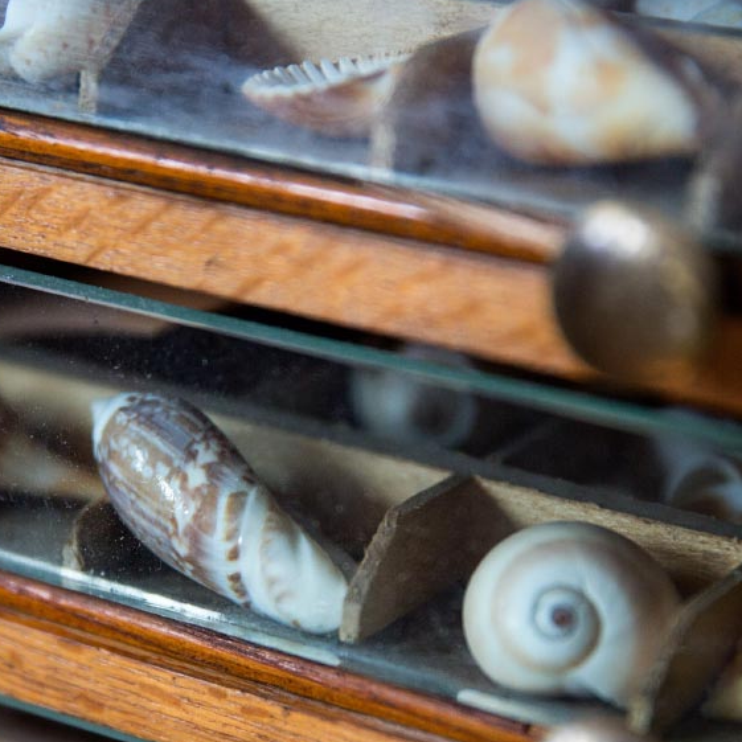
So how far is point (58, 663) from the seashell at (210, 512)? 4.1 centimeters or so.
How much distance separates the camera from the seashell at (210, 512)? Roughly 39.0 centimeters from the viewpoint.
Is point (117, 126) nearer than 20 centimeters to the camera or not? no
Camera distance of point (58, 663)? Depth: 40.9 centimeters.
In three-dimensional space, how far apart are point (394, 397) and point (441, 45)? The distance is about 8.2 centimeters.
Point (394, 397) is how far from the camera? Estimated at 42.8 centimeters.
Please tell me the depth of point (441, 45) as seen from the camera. That's 36.4 centimeters.
